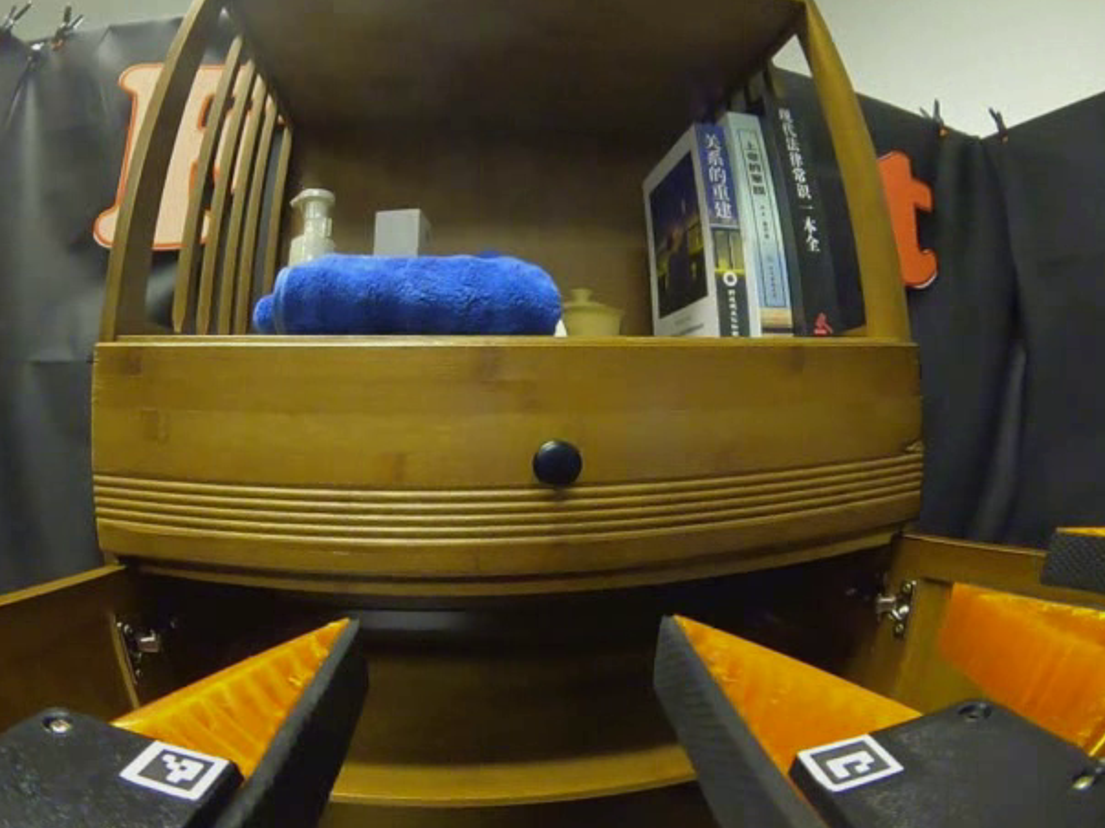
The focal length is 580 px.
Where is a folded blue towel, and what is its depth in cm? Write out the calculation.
Location: (407, 294)
Edges: (270, 294), (559, 294)
Size in the image = 559 - 270 = 289 px
Physical size ~ 17.6 cm
Depth = focal length * physical size / size in the image = 580 * 17.6 / 289 = 35.3 cm
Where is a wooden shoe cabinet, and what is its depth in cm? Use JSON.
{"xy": [510, 424], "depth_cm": 30.0}
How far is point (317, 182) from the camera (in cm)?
68.8
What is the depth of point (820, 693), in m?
0.091
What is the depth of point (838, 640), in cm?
37.4
